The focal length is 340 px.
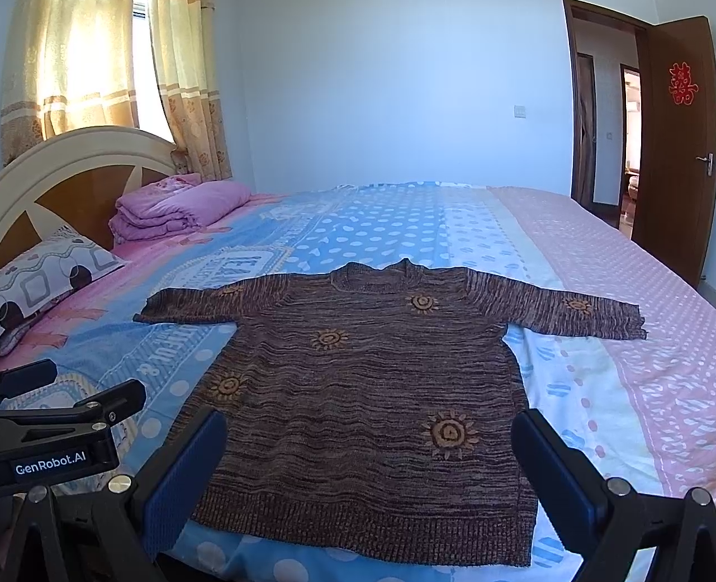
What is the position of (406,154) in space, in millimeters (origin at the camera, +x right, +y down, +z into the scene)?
(342, -984, 2320)

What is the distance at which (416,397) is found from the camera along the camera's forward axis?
0.35 meters

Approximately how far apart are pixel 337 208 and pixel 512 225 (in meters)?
0.60

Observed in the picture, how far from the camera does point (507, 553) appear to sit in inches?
7.62

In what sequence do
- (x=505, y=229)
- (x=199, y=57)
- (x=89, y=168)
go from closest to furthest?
1. (x=505, y=229)
2. (x=89, y=168)
3. (x=199, y=57)

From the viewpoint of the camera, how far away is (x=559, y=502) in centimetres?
6.6

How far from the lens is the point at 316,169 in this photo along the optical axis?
2484mm

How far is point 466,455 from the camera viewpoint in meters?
0.28

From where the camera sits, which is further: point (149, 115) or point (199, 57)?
point (199, 57)

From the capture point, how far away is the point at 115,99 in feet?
3.63

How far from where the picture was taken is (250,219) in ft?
3.88

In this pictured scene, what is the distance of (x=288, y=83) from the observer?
7.299 feet

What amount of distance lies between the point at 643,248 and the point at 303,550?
10.355 ft

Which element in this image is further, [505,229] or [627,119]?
[627,119]

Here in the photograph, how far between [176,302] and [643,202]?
3.25 m

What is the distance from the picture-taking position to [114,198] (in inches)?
46.44

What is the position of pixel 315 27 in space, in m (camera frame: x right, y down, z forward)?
(-0.330, -1.970, 1.992)

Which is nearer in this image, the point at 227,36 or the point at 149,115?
the point at 149,115

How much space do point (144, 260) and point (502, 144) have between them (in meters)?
2.29

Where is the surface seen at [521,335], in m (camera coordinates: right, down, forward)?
(0.224, 0.059, 0.429)

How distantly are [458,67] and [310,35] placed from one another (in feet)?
3.62

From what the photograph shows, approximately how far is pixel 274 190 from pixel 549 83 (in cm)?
228.0

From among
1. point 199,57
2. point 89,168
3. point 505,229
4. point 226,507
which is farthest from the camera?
point 199,57
